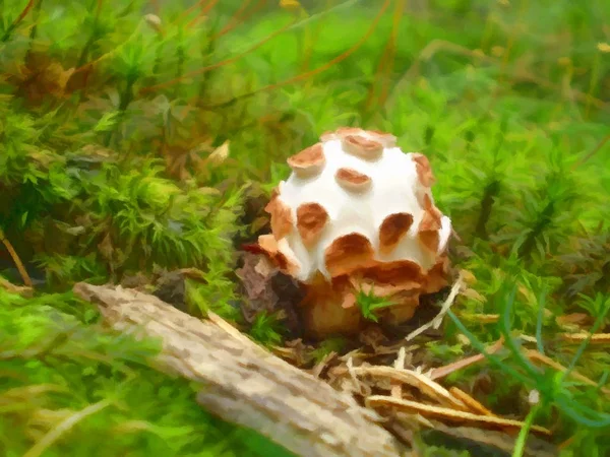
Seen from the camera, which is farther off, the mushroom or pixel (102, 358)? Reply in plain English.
The mushroom is the more distant one.
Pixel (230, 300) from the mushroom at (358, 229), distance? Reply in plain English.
They're about 4.0 cm apart.
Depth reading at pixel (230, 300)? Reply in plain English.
Roughly 25.8 cm.
